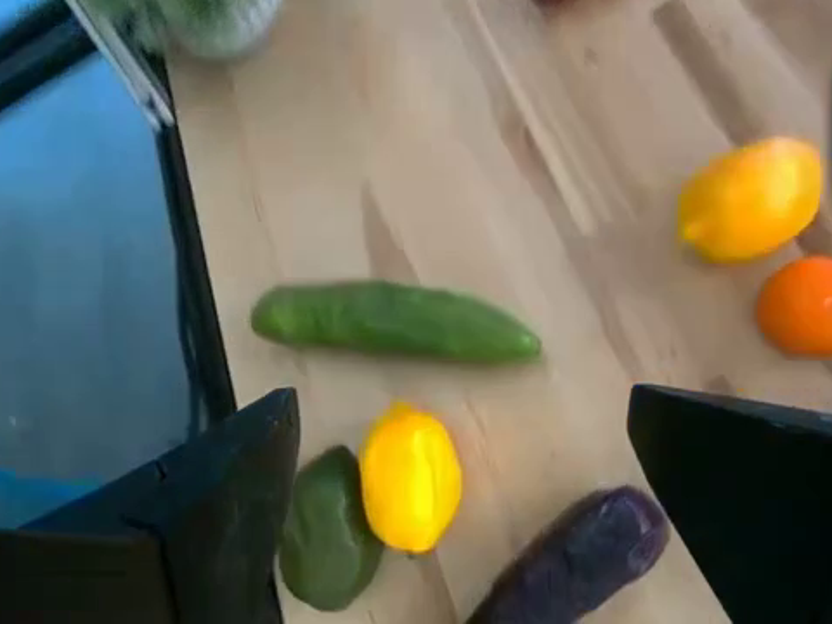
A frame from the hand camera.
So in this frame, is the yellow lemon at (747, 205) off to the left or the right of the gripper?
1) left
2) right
2
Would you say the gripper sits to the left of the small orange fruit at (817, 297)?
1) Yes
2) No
1
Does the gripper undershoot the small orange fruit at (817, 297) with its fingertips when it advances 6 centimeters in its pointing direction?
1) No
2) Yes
2
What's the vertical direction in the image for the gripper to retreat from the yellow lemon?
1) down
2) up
1
